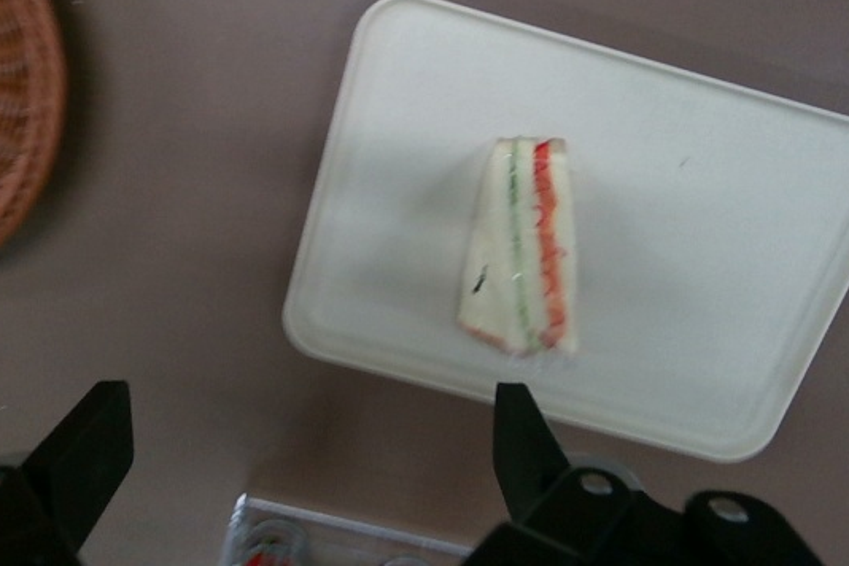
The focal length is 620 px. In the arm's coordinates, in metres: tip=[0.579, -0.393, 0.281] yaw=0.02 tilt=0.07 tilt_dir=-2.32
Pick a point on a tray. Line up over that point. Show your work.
Tray: pixel (709, 215)
Spot straight below the gripper: (362, 183)
Offset right in the picture ≈ 0.242 m
Offset up in the picture ≈ -0.024 m
Picture right, in the arm's axes = (cos(yaw), sin(yaw)) = (cos(0.02), sin(0.02)) = (1.000, 0.020)
Picture up, in the arm's axes = (-sin(yaw), cos(yaw)) = (-0.020, 1.000)
Move = offset right * picture right + offset up * picture up = 0.242 * (1.000, 0.020) + (-0.024) * (-0.020, 1.000) = (0.242, -0.019) m
Target = tip + move = (0.579, -0.393) + (0.242, -0.019) = (0.821, -0.412) m
Length of the move = sqrt(0.242^2 + (-0.019)^2) = 0.243 m
Lined up to begin with (within 0.02 m)? 0.243 >= 0.02, so no
